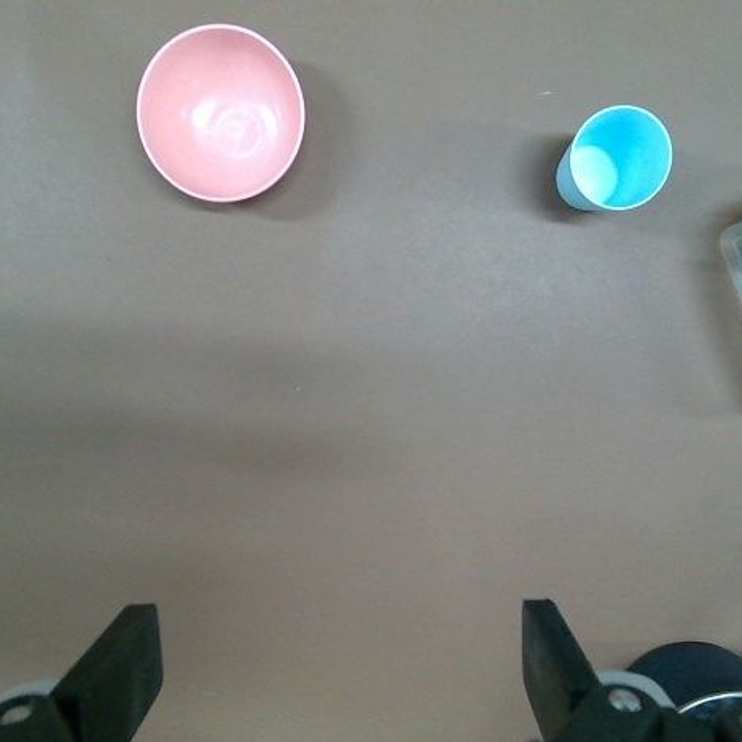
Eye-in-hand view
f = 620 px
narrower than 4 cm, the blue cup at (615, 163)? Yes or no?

no

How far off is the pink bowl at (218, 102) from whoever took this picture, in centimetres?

52.8

